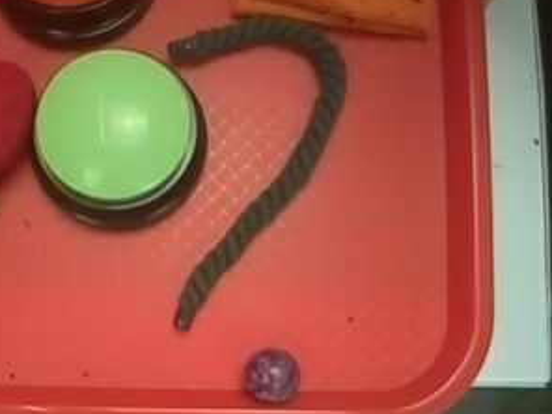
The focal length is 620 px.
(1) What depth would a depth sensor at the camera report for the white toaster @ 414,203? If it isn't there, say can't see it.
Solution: can't see it
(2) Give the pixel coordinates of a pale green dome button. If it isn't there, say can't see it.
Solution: 116,129
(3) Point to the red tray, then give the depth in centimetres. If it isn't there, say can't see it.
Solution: 413,284, 32.7 cm
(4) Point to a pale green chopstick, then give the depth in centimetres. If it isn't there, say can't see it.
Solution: can't see it
